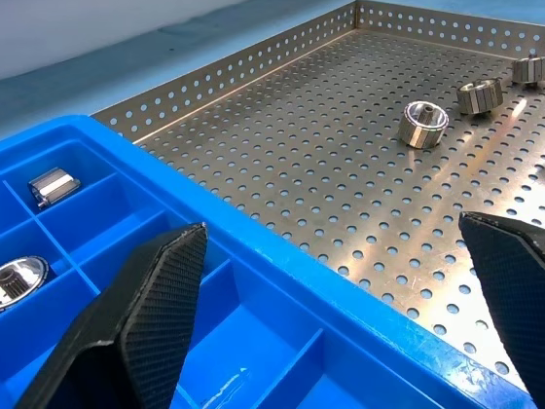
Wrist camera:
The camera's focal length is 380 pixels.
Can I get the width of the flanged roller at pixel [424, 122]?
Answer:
33mm.
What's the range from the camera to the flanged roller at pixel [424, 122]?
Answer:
321mm.
